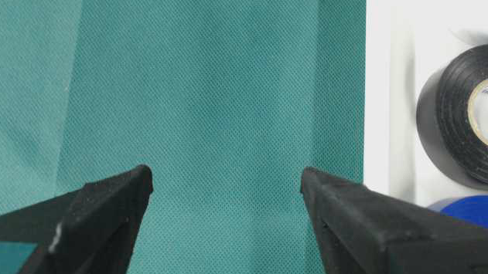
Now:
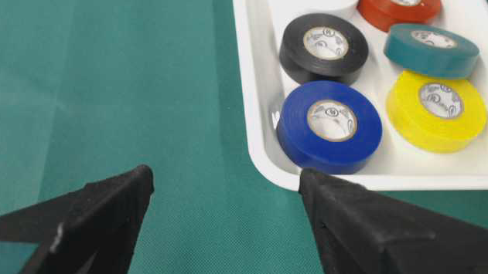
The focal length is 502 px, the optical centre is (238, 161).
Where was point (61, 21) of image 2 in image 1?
[66, 16]
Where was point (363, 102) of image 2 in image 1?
out of view
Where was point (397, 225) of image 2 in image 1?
on the gripper
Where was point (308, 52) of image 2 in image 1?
[473, 132]
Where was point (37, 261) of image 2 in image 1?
on the gripper
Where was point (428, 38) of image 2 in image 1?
out of view
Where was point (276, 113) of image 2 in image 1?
hidden
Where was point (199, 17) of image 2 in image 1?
[295, 17]
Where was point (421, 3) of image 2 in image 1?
out of view
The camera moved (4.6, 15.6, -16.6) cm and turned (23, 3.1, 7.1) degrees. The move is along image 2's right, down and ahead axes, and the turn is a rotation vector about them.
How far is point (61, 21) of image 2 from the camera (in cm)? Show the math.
Match in image 1: (66, 16)
Lens distortion: small
With the camera's turn undone = (66, 16) rotated by (-23, -3.1, -7.1) degrees = (35, 244)
Disparity in y = 244 - 21 = 223 px
Pixels from centre = 244 - 161 = 83 px
Depth = (focal length * move down - pixels from centre * move ahead) / disparity = (502 * 15.6 - 83 * (-16.6)) / 223 = (7831.2 - (-1377.8)) / 223 = 9209 / 223 = 41.3 cm
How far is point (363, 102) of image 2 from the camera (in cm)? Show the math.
Match in image 1: out of view, so can't triangulate
Depth by eye ≈ 37.8 cm
